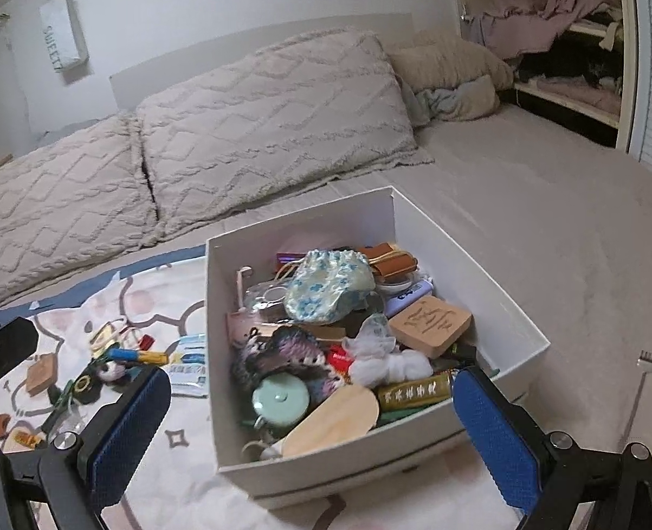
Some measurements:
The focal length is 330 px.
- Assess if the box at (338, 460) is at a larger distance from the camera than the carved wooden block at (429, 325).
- Nope.
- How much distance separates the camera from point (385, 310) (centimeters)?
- It's about 36.5 cm away.
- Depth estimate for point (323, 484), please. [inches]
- Point (323, 484) sits about 8.7 in away.
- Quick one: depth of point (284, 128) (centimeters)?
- That's 71.7 cm.
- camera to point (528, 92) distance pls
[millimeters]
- Estimated at 917 mm.
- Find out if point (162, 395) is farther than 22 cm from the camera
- Nope.
